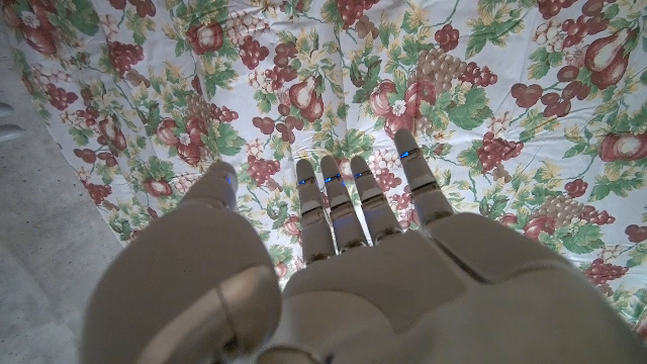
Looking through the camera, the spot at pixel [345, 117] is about 50.9 centimeters away.
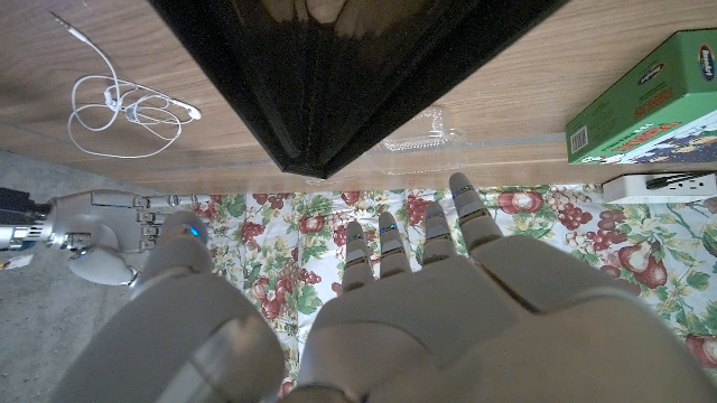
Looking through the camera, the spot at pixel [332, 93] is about 19.2 centimeters away.
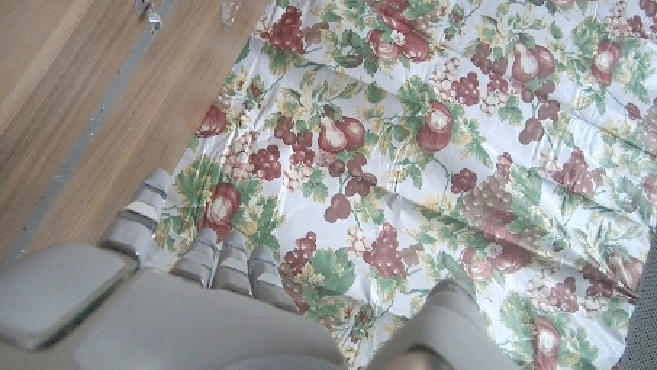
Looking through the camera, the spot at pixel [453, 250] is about 63.7 centimeters away.
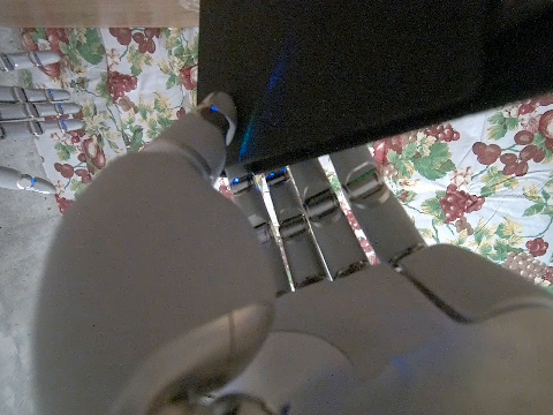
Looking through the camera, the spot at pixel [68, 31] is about 69.6 centimeters away.
